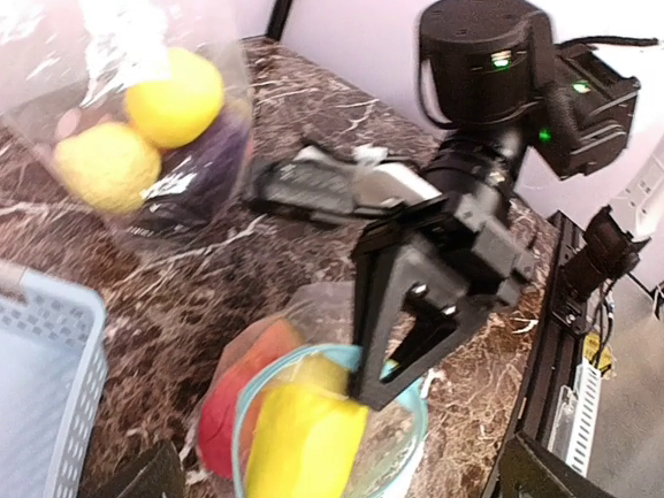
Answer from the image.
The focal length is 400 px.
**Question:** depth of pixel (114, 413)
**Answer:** It's roughly 23.8 centimetres from the lens.

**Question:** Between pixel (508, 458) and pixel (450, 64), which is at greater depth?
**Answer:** Pixel (450, 64), I'd say.

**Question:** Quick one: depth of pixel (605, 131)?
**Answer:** Roughly 19.9 centimetres.

